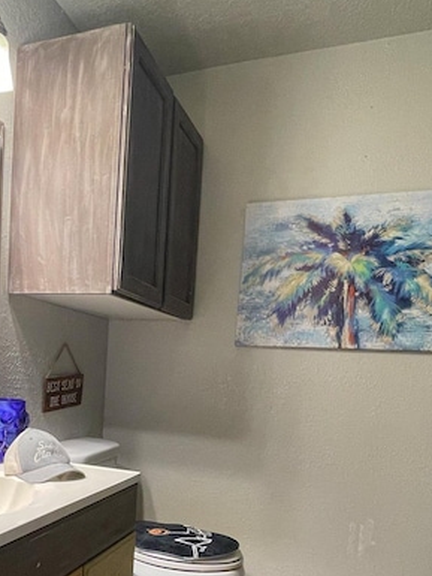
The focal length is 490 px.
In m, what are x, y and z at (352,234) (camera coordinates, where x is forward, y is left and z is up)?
(2.03, -0.48, 0.16)

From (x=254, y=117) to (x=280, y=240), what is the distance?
512 millimetres

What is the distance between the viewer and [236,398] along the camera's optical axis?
2.04 meters

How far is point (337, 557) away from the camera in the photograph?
1.83 metres

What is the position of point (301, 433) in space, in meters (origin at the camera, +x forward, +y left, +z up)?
(1.95, -0.33, -0.60)

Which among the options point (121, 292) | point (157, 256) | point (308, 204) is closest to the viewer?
point (121, 292)

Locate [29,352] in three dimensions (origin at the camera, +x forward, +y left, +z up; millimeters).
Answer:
(1632, 664, -232)

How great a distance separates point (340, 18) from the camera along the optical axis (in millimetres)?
2051

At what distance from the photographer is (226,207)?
7.17 ft

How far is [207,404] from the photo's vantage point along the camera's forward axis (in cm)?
206

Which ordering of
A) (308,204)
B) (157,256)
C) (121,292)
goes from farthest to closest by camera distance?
(308,204) > (157,256) > (121,292)

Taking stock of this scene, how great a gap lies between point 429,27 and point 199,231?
40.3 inches

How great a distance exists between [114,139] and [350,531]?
1.63m

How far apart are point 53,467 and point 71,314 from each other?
92cm

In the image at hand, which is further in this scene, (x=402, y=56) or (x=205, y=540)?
(x=402, y=56)

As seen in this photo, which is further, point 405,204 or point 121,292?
point 405,204

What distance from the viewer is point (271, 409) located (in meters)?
2.00

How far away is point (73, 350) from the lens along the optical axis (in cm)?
192

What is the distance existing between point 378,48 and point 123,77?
3.48ft

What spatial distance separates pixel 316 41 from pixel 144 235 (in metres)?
1.05

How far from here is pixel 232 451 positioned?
1997mm

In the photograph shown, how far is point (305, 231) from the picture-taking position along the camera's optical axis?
2075 millimetres

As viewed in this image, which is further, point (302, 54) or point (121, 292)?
point (302, 54)
